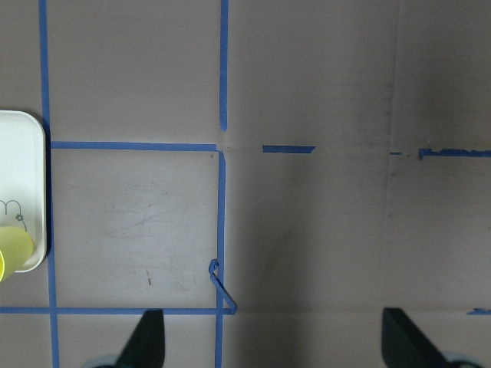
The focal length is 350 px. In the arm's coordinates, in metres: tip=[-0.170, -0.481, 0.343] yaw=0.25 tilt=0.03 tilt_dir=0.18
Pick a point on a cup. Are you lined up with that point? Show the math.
Cup: at (16, 241)
Going straight down, the gripper lands at: (248, 199)
Offset right in the image: about -0.302 m
Offset up in the image: about -0.045 m
Image right, in the arm's axes = (cos(yaw), sin(yaw)) = (cos(0.25), sin(0.25)) = (0.969, 0.247)
Image up, in the arm's axes = (-sin(yaw), cos(yaw)) = (-0.247, 0.969)
Move = offset right * image right + offset up * image up = -0.302 * (0.969, 0.247) + (-0.045) * (-0.247, 0.969) = (-0.282, -0.118) m
Target = tip + move = (-0.170, -0.481) + (-0.282, -0.118) = (-0.452, -0.599) m
Distance to move = sqrt((-0.282)^2 + (-0.118)^2) = 0.306 m
Lined up (within 0.02 m)? 0.306 >= 0.02, so no
